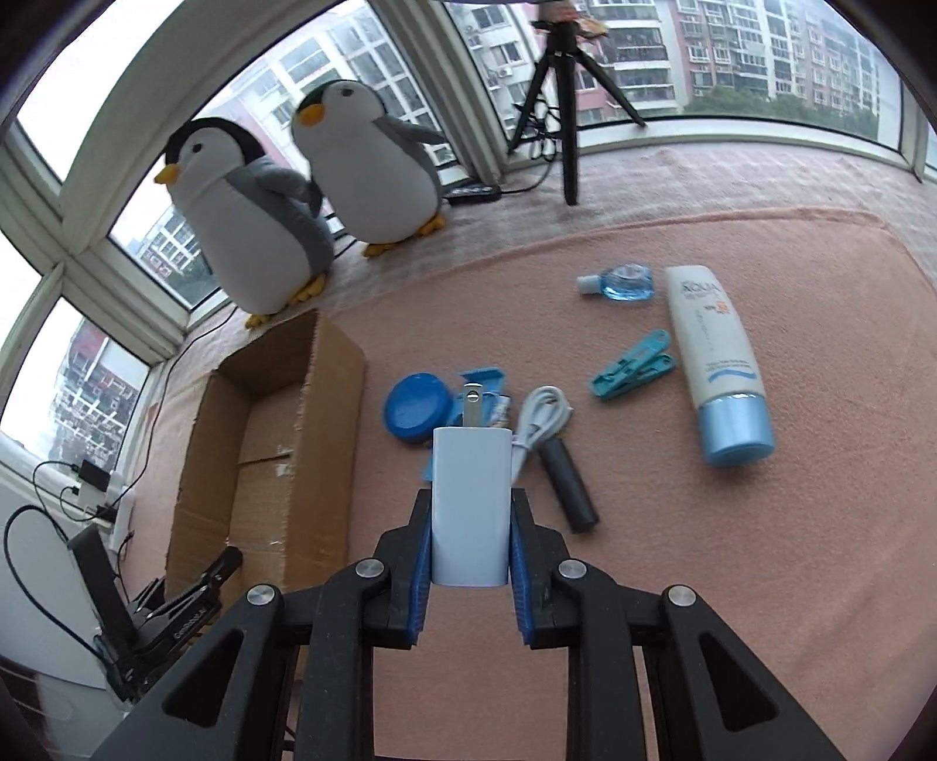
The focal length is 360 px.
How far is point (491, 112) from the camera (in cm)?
32.2
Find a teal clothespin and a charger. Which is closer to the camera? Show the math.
Teal clothespin: pixel (642, 363), depth ≈ 18.9 cm
Charger: pixel (469, 455), depth ≈ 10.5 cm
Depths: 10.5 < 18.9
Closer: charger
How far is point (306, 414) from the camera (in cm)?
20.7
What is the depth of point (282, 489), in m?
0.270
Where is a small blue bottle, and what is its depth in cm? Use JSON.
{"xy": [629, 281], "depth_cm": 22.3}
